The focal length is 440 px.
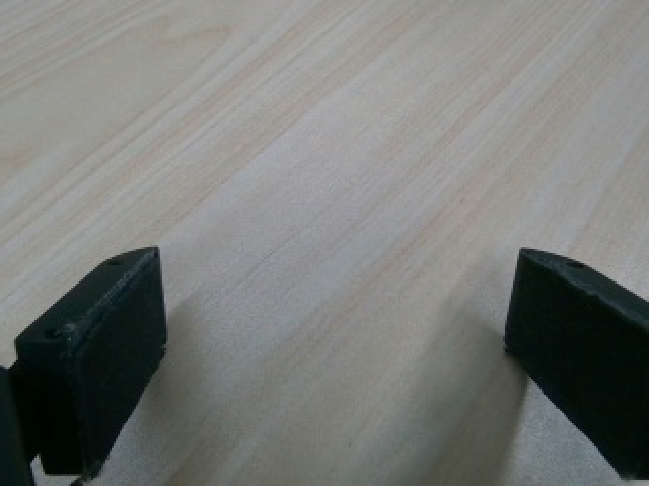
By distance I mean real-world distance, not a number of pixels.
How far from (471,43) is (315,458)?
14.2cm

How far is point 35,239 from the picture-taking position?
0.109 meters

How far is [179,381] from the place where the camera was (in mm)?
96

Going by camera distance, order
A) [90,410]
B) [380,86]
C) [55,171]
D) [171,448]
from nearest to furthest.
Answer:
[90,410] < [171,448] < [55,171] < [380,86]

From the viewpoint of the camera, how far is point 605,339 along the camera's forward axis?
6.6cm

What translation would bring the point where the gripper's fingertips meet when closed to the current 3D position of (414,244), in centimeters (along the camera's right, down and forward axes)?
(2.0, -0.6, 0.3)

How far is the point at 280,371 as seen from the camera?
0.322 feet

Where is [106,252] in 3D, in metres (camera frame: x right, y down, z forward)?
(-0.056, 0.002, 0.109)

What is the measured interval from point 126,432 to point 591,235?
0.124m

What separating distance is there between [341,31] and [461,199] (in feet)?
0.253

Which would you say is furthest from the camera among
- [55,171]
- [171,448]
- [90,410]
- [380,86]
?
[380,86]

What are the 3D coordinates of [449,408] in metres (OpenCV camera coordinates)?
(0.027, 0.036, 0.097)

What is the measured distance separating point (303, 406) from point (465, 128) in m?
0.094

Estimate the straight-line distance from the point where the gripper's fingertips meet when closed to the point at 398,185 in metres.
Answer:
0.031

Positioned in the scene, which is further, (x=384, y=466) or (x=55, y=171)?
(x=55, y=171)

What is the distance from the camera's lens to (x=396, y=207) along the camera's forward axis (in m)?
0.121

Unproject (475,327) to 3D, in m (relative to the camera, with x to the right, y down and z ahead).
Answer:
(0.036, 0.020, 0.106)

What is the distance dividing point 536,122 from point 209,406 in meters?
0.124

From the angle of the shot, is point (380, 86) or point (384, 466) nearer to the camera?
point (384, 466)

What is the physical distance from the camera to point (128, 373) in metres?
0.072

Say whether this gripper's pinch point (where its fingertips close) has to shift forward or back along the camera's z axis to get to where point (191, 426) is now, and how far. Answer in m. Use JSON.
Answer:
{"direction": "back", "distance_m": 0.021}

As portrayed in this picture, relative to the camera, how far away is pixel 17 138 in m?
0.125

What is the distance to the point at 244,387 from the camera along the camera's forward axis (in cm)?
9.6

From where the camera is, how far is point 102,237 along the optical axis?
0.364 feet

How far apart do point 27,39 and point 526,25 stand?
0.177 m

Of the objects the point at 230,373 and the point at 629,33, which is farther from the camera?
the point at 629,33

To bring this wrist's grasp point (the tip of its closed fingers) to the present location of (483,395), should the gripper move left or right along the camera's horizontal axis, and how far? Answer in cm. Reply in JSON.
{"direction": "right", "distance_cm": 3.2}
